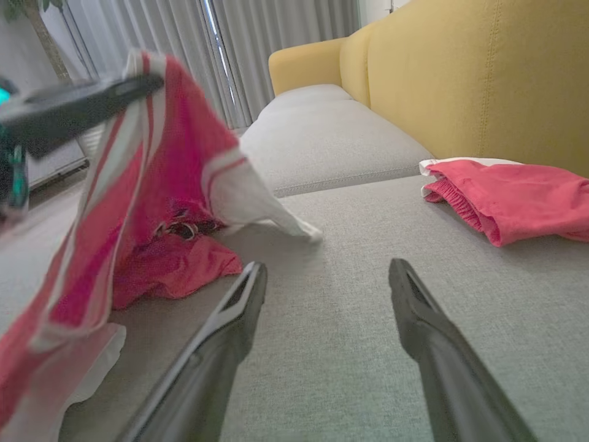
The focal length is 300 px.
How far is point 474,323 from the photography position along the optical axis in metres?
0.193

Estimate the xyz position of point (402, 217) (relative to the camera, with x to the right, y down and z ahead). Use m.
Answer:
(0.122, -0.005, 0.335)

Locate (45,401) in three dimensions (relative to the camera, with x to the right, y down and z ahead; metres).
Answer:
(-0.158, 0.114, 0.190)

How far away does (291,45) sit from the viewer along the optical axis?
326.9cm

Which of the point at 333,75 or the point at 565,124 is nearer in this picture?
the point at 565,124

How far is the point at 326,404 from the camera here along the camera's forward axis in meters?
0.170

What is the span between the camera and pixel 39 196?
249.4 centimetres

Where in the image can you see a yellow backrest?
(500, 79)

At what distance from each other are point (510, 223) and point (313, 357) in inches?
7.38

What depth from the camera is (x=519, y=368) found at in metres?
0.162

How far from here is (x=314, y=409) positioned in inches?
6.68

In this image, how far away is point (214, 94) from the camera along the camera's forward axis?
11.409 feet

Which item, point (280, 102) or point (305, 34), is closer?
point (280, 102)

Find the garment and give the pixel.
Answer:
[169, 153]

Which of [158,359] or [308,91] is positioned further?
[308,91]

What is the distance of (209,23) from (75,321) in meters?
3.725

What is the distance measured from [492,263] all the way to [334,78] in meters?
2.635

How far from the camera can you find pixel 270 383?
188 mm

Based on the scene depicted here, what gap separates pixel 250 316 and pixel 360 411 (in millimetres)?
123
